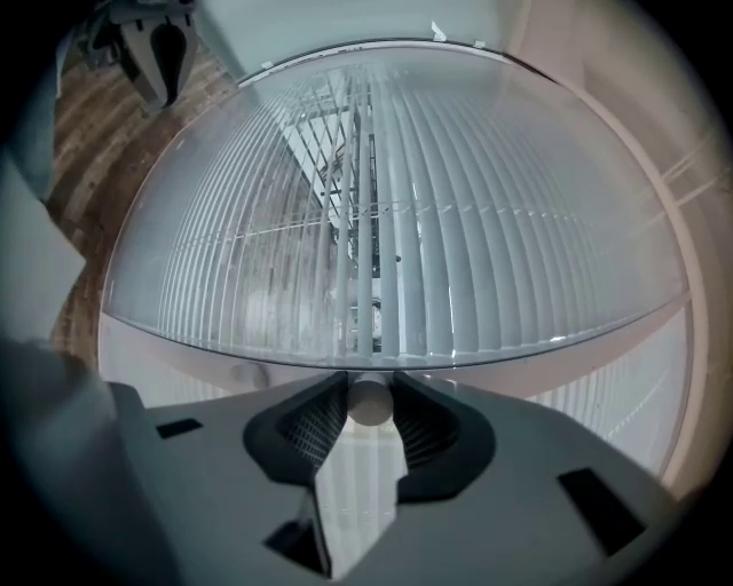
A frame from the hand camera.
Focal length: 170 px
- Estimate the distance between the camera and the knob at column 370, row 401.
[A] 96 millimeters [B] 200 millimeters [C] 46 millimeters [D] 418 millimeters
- A
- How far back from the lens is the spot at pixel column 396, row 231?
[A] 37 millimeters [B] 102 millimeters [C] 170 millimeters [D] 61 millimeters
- C
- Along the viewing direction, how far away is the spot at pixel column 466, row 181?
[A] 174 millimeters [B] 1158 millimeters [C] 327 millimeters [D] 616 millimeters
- A
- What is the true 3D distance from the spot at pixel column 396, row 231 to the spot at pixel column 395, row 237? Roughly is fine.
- 7 millimeters
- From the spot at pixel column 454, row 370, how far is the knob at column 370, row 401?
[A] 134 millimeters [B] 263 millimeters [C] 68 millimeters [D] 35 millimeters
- C
